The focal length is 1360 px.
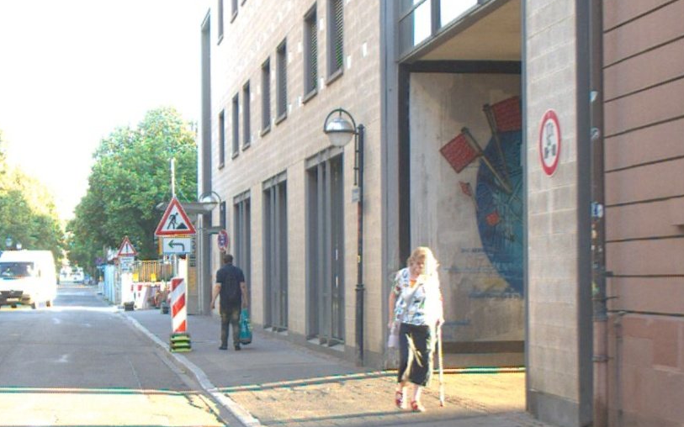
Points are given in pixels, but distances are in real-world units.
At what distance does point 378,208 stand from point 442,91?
6.09ft

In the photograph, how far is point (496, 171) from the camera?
65.2ft

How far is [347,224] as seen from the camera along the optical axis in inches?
874

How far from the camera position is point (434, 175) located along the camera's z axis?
774 inches

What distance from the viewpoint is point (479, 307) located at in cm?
1974

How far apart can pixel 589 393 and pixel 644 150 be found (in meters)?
2.30

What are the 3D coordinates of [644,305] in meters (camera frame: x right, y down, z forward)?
(2.33, 0.68, 10.76)

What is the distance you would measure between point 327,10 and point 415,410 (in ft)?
36.4

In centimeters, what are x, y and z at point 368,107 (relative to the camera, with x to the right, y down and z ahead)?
(39, -152, 2068)

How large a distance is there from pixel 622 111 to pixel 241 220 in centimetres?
2553

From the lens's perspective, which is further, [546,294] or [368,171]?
[368,171]

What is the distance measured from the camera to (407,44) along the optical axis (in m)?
19.5

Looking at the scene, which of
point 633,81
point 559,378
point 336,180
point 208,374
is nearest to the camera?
point 633,81

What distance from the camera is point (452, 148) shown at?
64.8ft

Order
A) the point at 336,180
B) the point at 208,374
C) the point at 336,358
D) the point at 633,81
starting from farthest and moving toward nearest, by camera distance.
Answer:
the point at 336,180 → the point at 336,358 → the point at 208,374 → the point at 633,81

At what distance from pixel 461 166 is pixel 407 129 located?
0.93m

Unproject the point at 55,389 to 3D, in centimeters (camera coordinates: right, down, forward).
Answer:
(-391, 229, 1827)

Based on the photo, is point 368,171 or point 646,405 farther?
point 368,171

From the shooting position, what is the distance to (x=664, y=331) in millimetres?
10224

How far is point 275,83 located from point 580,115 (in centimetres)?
1838

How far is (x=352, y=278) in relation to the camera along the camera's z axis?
2182 centimetres

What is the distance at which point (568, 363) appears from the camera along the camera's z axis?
12.4 meters

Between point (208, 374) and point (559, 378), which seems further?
point (208, 374)
